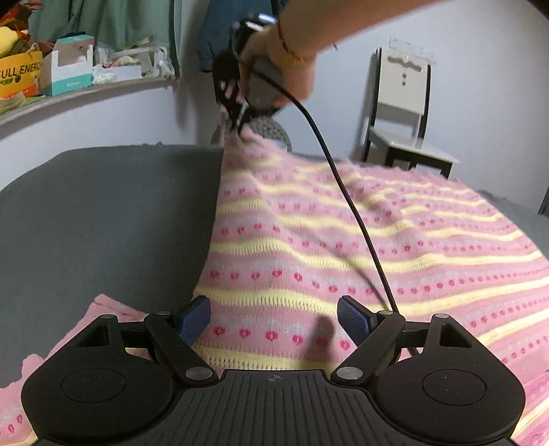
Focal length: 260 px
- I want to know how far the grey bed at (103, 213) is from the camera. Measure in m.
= 0.254
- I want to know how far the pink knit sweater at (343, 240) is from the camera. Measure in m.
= 0.248
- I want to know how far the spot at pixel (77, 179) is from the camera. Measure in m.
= 0.321
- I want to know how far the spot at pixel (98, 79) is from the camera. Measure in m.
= 0.542
